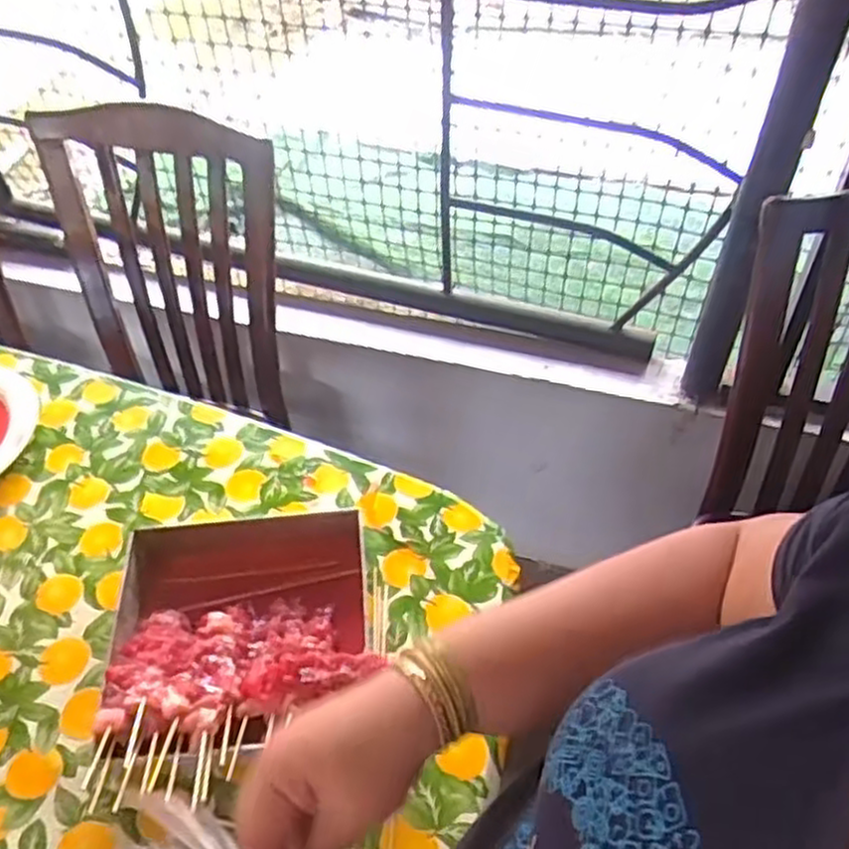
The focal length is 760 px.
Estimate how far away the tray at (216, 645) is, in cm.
71.3
